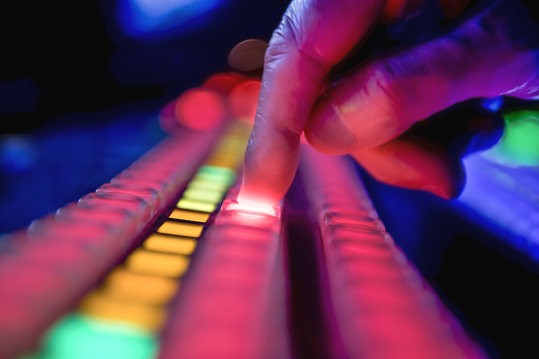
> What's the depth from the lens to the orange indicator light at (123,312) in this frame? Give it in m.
Approximately 0.060 m.
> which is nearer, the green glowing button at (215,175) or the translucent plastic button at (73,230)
The translucent plastic button.
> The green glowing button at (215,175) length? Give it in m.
Approximately 0.011 m.
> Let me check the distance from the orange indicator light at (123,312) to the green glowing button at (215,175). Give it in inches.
Approximately 2.2 in.
